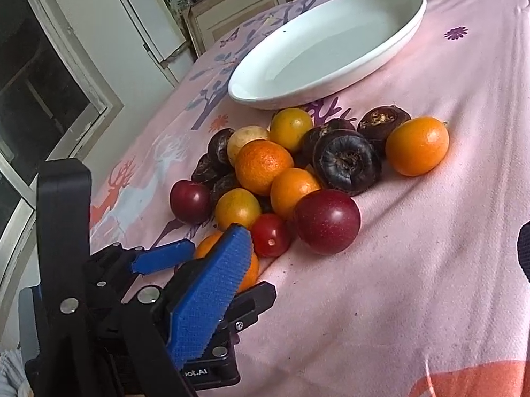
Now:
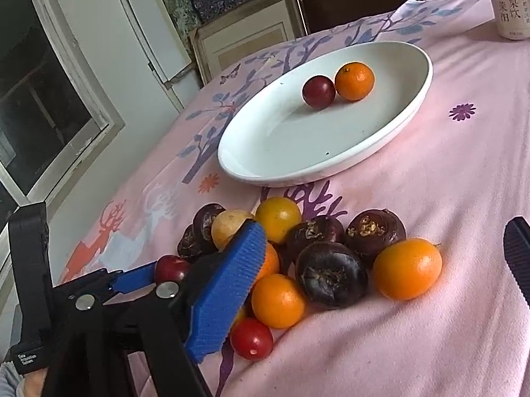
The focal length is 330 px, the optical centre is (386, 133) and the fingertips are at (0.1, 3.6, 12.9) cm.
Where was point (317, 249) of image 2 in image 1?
[333, 135]
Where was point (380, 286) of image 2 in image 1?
[394, 162]
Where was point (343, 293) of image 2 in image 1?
[359, 175]
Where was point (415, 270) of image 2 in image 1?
[425, 141]
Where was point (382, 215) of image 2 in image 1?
[390, 109]
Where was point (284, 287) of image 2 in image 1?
[302, 176]
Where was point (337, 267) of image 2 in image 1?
[353, 150]
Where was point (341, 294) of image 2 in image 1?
[357, 176]
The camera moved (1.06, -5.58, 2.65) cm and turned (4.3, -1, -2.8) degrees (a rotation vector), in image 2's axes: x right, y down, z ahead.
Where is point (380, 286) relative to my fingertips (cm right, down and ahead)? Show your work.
Same point in image 1: (394, 162)
Lens distortion: too large to triangulate
Estimated depth ≈ 17.7 cm
Right of the camera ≈ -0.3 cm
Down from the camera ≈ 8.9 cm
Offset = (right, down, depth) - fingertips = (-0.3, 8.9, 17.7) - (0.1, 3.6, 12.9) = (-0.4, 5.3, 4.8) cm
Between the fingers? no
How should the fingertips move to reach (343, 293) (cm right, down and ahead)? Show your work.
Same point in image 1: (359, 175)
Lens distortion: too large to triangulate
Estimated depth ≈ 18.3 cm
Right of the camera ≈ -2.6 cm
Down from the camera ≈ 9.7 cm
Offset = (right, down, depth) - fingertips = (-2.6, 9.7, 18.3) - (0.1, 3.6, 12.9) = (-2.7, 6.1, 5.4) cm
Between the fingers? no
